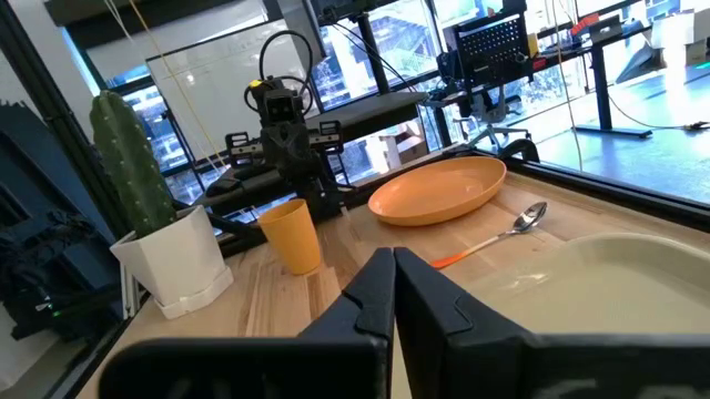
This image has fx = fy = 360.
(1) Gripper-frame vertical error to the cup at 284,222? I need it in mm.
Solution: 160 millimetres down
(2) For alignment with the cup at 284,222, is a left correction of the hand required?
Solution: yes
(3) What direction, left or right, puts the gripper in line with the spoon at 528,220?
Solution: right
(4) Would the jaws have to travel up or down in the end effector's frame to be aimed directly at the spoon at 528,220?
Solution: down
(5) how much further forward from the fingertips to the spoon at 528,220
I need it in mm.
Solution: about 346 millimetres
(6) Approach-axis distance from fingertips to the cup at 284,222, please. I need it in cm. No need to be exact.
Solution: about 39 centimetres
